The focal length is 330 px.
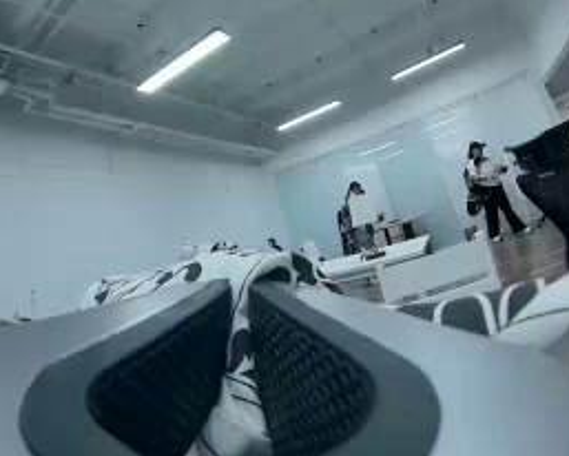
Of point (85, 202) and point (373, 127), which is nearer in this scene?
point (85, 202)

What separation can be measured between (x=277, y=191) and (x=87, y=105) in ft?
13.54

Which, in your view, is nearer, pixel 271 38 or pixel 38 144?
pixel 38 144

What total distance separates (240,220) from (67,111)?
351.1 centimetres

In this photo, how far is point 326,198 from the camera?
6482mm

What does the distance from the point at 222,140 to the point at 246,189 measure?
1267 millimetres

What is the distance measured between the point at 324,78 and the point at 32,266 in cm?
539.1

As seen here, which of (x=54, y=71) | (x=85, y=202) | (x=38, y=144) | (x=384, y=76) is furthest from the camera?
(x=384, y=76)

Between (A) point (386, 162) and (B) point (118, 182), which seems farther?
(A) point (386, 162)

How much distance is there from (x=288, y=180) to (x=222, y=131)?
1753mm

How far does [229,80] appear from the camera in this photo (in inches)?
198.25

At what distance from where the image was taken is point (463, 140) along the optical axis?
539.0cm

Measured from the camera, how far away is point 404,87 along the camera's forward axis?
562.0cm

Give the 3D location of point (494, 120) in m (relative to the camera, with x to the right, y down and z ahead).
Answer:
(3.648, -1.590, 5.118)

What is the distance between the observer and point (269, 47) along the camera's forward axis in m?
4.33

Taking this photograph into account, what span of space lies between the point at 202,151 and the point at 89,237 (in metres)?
2.52

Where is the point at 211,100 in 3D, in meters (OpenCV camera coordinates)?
(-1.246, -2.128, 5.307)

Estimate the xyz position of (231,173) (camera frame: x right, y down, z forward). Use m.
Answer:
(-0.960, -0.956, 5.998)

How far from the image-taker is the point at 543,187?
4.394ft

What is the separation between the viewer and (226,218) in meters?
5.72

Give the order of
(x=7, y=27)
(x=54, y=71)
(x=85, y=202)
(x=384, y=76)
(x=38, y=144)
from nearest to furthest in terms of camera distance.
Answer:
(x=7, y=27), (x=54, y=71), (x=38, y=144), (x=85, y=202), (x=384, y=76)

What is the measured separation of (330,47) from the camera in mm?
4773

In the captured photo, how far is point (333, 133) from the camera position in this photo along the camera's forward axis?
625.3cm
